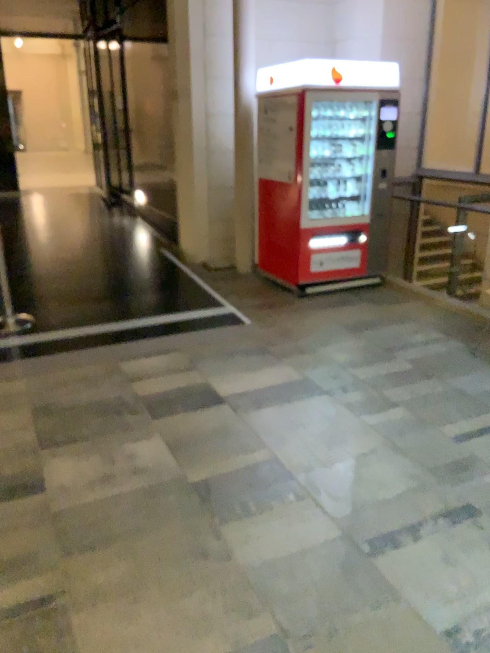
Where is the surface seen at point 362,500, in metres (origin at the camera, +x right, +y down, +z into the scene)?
(0.52, 0.79, 2.41)

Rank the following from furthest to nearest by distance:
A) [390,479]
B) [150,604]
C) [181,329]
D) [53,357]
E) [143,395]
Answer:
[181,329] > [53,357] > [143,395] > [390,479] > [150,604]

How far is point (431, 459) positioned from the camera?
2.69 m

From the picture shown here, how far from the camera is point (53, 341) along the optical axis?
13.6ft

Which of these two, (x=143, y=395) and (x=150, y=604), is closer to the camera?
(x=150, y=604)

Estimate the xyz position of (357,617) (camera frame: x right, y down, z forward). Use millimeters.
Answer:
(375, 986, 1835)

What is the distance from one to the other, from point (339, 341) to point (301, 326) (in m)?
0.42

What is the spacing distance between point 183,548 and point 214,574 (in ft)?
0.60

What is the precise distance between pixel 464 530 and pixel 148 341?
8.57 feet

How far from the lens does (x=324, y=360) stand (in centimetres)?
386

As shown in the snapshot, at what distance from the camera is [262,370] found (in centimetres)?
370

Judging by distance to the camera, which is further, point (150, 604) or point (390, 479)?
point (390, 479)

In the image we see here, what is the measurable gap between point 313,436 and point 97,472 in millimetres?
1105

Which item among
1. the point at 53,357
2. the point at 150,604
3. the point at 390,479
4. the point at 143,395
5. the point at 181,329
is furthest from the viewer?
the point at 181,329

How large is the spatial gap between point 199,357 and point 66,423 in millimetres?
1118

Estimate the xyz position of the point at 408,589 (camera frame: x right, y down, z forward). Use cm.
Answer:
(58, 95, 195)

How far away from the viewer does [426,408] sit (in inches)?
125

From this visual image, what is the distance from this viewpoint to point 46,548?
7.05 feet

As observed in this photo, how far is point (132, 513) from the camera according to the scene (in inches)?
92.5

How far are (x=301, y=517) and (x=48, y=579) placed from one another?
39.3 inches

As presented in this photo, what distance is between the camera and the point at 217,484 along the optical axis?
8.29 feet

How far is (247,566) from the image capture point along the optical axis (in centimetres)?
206
